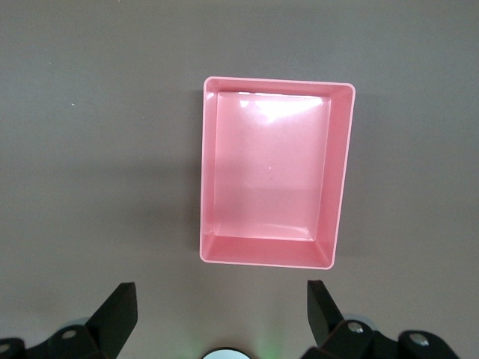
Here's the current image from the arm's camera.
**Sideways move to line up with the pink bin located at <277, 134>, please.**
Centering the tool tip on the pink bin located at <277, 134> calls for a sideways translation of 86mm to the right.

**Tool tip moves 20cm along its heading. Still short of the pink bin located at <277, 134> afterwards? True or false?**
true

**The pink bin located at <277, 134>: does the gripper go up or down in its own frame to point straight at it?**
To aim directly at the pink bin located at <277, 134>, the end effector must shift, in its own frame, up.

